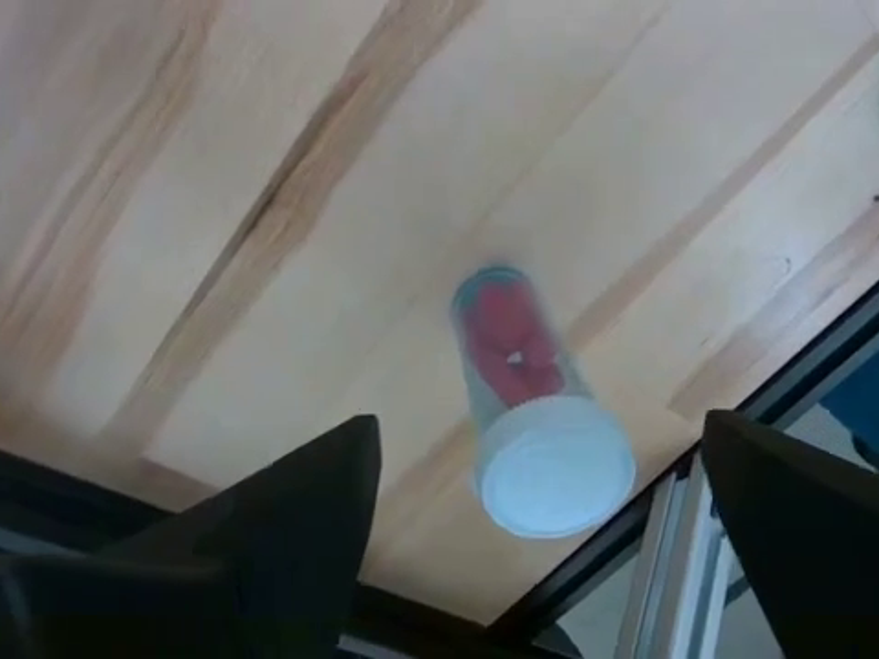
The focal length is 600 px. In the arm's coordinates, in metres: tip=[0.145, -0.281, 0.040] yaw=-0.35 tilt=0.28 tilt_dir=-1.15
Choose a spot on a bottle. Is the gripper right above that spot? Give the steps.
Bottle: at (522, 407)
Where the gripper would land: (538, 438)
Gap right in the image ≈ -0.005 m
Gap up in the image ≈ 0.010 m
Image right, in the arm's axes = (cos(yaw), sin(yaw)) = (cos(-0.35), sin(-0.35)) = (0.939, -0.343)
Image up, in the arm's axes = (-sin(yaw), cos(yaw)) = (0.343, 0.939)
Move = gap right × image right + gap up × image up = -0.005 × (0.939, -0.343) + 0.010 × (0.343, 0.939) = (-0.001, 0.011) m
New position = tip + move = (0.145, -0.281) + (-0.001, 0.011) = (0.144, -0.270) m
Distance to move = √((-0.001)² + 0.011²) = 0.011 m
Lined up (within 0.02 m)? 0.011 < 0.02, so yes
